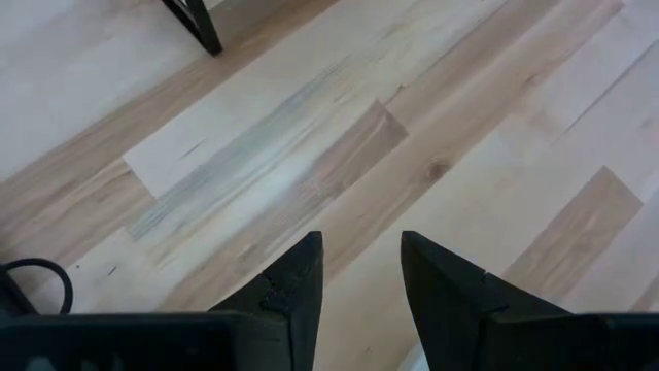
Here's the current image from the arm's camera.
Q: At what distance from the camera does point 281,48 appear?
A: 28.1 cm.
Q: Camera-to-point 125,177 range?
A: 24.6 cm.
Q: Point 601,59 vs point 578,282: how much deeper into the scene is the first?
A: 4.7 cm.
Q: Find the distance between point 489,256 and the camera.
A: 26.3 cm.
